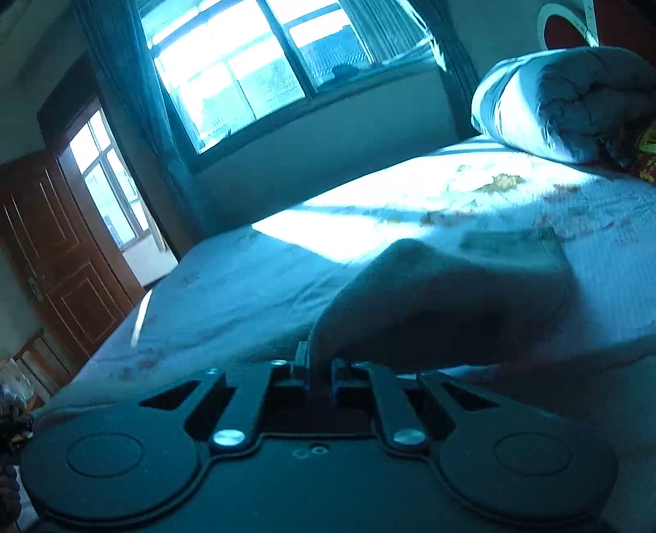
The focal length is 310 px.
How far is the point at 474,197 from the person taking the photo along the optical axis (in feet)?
1.72

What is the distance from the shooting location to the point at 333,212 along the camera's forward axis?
0.84m

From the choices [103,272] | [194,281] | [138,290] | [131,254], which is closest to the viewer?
[194,281]

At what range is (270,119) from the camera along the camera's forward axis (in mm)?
1525

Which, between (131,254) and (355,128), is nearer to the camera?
(355,128)

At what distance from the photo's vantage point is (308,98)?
1479 millimetres

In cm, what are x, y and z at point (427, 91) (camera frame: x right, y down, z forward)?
(56.7, -101.2, 134.5)

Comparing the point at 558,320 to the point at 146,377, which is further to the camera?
the point at 146,377

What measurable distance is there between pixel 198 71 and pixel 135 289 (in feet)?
5.86

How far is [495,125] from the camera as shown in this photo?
2.285ft

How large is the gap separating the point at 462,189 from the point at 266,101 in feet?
5.02

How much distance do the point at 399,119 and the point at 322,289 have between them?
1350 mm

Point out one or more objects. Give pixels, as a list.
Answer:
- rolled quilt (566,103)
- pants (443,304)
- window (246,62)
- wooden door (53,263)

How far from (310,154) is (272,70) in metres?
0.65

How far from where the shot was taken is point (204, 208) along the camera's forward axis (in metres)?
1.67

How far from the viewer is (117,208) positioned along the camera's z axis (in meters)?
3.33

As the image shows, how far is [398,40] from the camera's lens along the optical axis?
151.1 cm

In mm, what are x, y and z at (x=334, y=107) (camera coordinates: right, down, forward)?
(69, -914, 1438)
